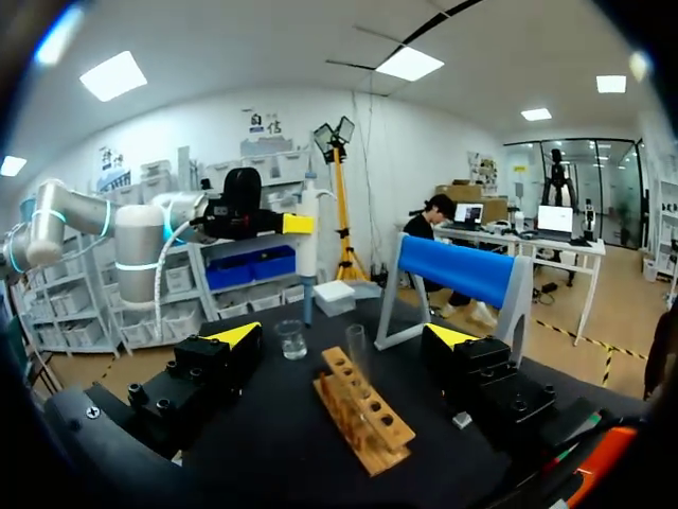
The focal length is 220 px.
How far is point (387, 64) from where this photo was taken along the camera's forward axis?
5.988 ft

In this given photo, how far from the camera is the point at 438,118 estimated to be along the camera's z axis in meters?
3.196

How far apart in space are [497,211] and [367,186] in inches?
81.90

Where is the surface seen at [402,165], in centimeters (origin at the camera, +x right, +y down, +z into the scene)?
(83.7, -116.7, 298.1)

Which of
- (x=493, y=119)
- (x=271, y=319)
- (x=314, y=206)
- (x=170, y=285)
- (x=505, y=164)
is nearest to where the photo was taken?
(x=314, y=206)

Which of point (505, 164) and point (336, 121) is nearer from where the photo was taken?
point (336, 121)

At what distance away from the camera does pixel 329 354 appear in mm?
380

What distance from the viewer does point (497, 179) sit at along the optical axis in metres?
4.145

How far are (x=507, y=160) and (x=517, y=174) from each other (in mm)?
484

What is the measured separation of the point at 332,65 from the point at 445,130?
243.4cm

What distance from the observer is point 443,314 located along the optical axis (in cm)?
182.2

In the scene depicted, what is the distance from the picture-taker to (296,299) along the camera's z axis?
2.075 m

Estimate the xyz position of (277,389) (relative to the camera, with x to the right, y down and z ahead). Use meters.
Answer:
(-0.140, 0.299, 0.388)

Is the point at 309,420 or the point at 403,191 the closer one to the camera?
the point at 309,420

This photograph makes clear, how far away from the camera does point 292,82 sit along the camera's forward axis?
208.9 centimetres

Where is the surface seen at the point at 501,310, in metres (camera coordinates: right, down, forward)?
(0.199, 0.079, 0.223)

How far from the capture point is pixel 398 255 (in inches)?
18.26

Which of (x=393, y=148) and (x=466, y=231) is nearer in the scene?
(x=466, y=231)

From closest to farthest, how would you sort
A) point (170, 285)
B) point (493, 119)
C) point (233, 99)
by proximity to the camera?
point (170, 285) → point (233, 99) → point (493, 119)

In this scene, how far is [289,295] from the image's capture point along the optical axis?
213.4 cm

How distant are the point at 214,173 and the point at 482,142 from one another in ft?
16.305

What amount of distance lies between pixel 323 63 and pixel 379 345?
2544 mm

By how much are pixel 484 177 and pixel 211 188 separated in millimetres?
4795
